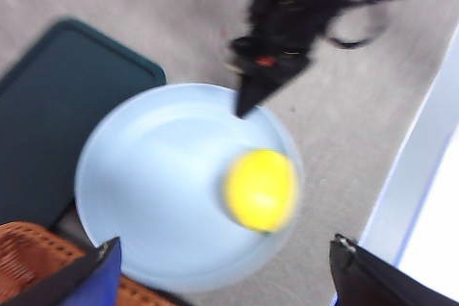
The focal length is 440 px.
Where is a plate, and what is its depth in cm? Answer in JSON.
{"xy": [153, 191], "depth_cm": 46.6}
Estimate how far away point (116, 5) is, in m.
0.565
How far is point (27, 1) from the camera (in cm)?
56.2
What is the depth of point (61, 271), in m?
0.106
